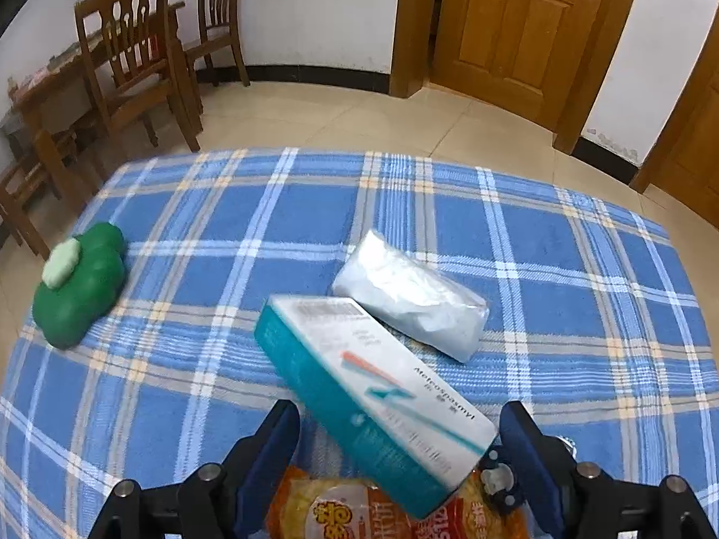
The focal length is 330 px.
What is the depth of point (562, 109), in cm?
129.4
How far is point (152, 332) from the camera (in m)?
0.145
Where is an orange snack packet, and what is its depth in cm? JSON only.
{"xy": [325, 525], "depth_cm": 9.4}
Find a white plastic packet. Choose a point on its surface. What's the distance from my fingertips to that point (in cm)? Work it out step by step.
Where the fingertips would meet: at (402, 404), depth ≈ 13.1 cm
White plastic packet: at (402, 292), depth ≈ 14.0 cm
Ahead = object depth − fingertip depth = 14.0 − 13.1 = 0.9 cm
Right of the fingertips ≈ 0.0 cm
Down from the fingertips ≈ -4.6 cm
Distance = √(ahead² + right² + down²) = √(0.9² + 0.0² + (-4.6)²) = 4.7 cm
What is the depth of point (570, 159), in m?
1.309
